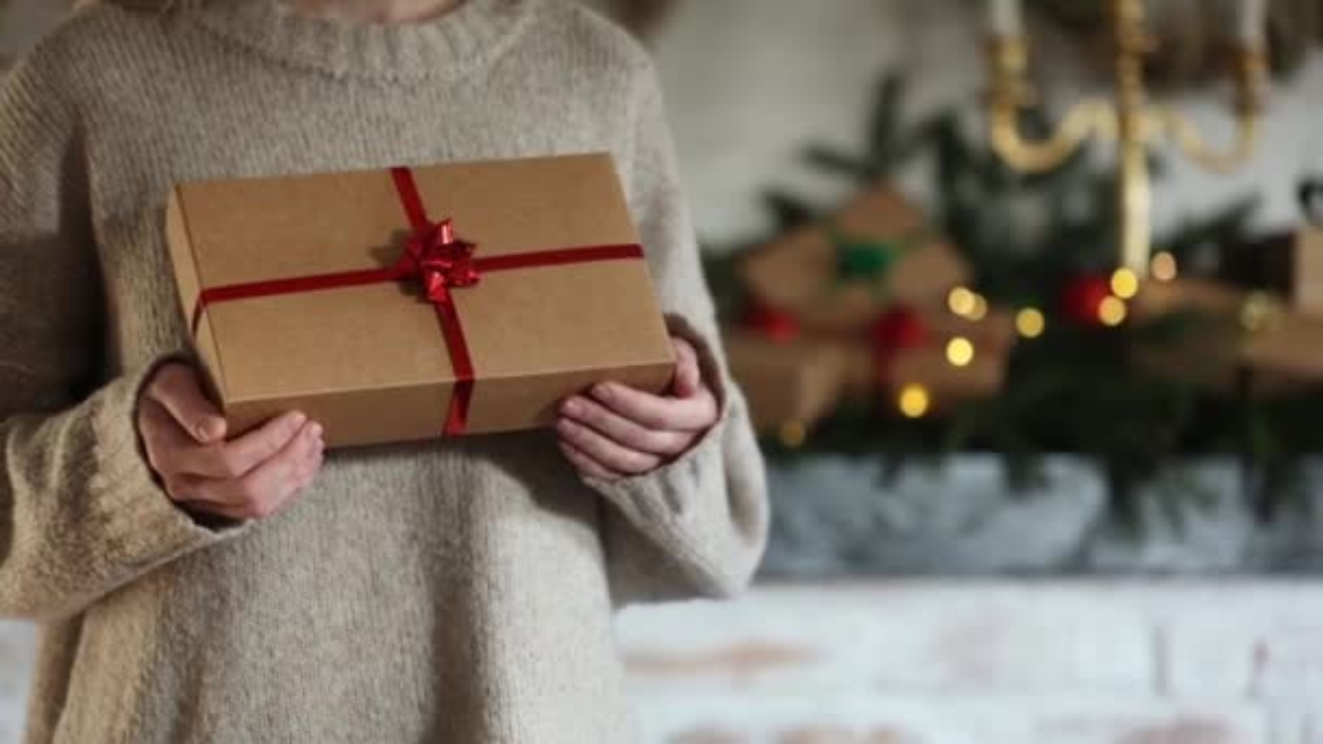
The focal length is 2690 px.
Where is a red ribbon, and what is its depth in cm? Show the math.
Position in the image: (436, 281)
Edges: (201, 294), (640, 255)
Size in the image = √((640 − 201)² + (294 − 255)²) = 441 px
Physical size ≈ 24.7 cm
Distance from the camera = focal length × physical size / size in the image = 2690 × 24.7 / 441 = 150.7 cm
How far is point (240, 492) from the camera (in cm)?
149.0
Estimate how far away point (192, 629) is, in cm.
158.9
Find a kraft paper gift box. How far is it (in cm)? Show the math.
Position in the image: (416, 294)
Edges: (181, 294), (656, 299)
Size in the image = √((656 − 181)² + (299 − 294)²) = 475 px
Physical size ≈ 26.5 cm
Distance from the camera = focal length × physical size / size in the image = 2690 × 26.5 / 475 = 150.1 cm
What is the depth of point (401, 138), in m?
1.66
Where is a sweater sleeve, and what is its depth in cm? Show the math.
Position in the image: (727, 462)
Edges: (649, 66), (693, 597)
Size in the image = √((693 − 649)² + (597 − 66)²) = 533 px
Physical size ≈ 34.2 cm
Distance from the camera = focal length × physical size / size in the image = 2690 × 34.2 / 533 = 172.6 cm
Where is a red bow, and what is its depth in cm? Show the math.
Position in the image: (440, 262)
Edges: (423, 233), (458, 286)
Size in the image = √((458 − 423)² + (286 − 233)²) = 64 px
Physical size ≈ 3.5 cm
Distance from the camera = focal length × physical size / size in the image = 2690 × 3.5 / 64 = 147.1 cm
